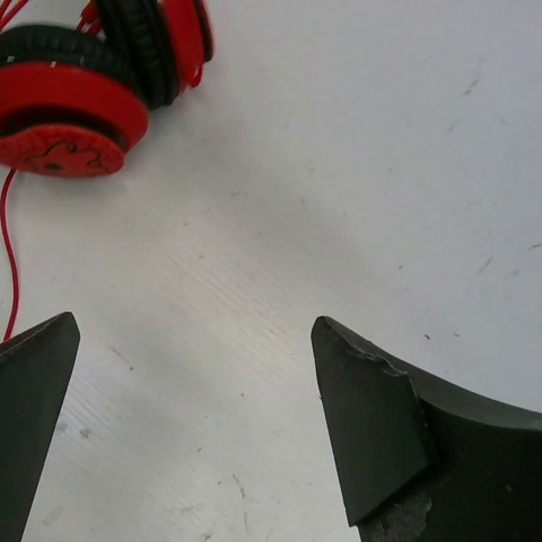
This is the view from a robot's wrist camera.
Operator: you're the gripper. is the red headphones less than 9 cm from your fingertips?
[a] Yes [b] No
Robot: b
